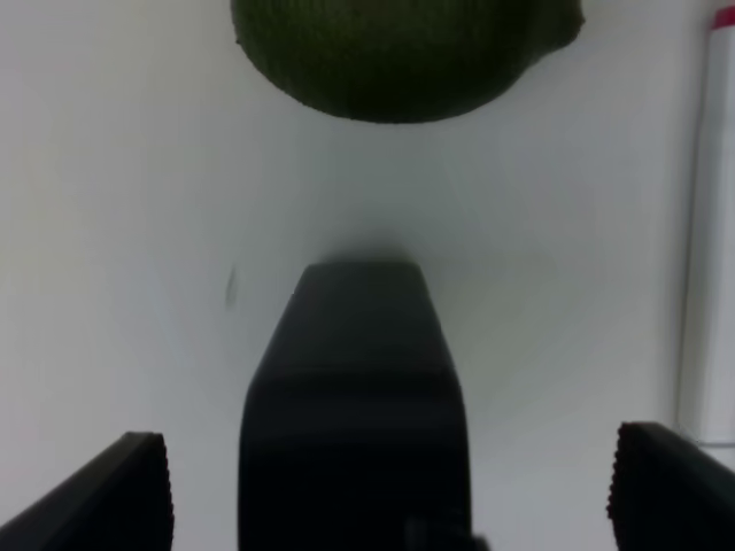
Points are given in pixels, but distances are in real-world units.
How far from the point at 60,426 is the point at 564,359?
143mm

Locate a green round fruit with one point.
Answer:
[391,53]

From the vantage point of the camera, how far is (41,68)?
0.589 feet

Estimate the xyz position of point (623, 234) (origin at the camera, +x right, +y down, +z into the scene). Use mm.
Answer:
(70, -10, 191)

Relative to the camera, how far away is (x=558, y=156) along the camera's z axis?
7.35 inches

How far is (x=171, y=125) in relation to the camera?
183mm

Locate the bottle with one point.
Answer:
(355, 390)

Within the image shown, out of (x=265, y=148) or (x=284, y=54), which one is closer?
(x=284, y=54)

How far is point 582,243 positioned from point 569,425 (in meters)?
0.053

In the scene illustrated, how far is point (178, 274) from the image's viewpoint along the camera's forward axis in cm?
19.1

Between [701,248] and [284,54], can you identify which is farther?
[701,248]

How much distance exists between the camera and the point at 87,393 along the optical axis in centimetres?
19.7

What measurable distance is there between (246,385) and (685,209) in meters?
0.128

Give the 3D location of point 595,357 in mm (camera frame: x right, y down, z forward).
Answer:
(65, 24, 197)

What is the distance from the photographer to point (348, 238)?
0.190m

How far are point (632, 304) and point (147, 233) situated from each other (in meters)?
0.134

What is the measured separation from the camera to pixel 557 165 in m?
0.187

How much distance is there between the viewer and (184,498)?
0.204 m
